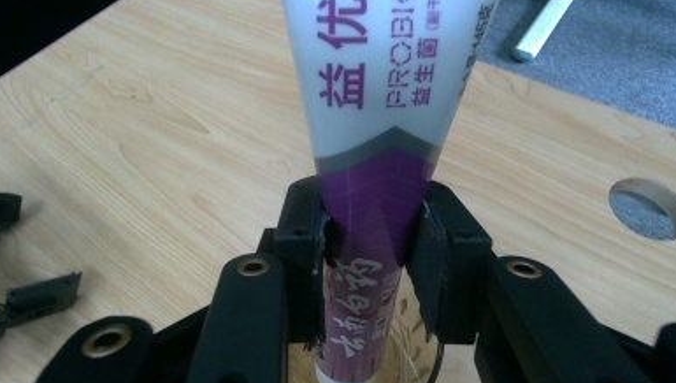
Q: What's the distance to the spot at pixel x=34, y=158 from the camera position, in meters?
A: The spot at pixel x=34, y=158 sits about 0.31 meters away.
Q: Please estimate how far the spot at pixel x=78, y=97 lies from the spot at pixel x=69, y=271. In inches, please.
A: It's about 7 inches.
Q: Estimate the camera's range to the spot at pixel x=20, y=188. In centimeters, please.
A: I'd estimate 29 centimeters.
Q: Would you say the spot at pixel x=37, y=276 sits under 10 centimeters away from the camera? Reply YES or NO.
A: NO
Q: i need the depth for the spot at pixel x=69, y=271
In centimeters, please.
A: Maybe 26 centimeters.
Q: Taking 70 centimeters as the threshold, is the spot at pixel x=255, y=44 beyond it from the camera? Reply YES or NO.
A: NO
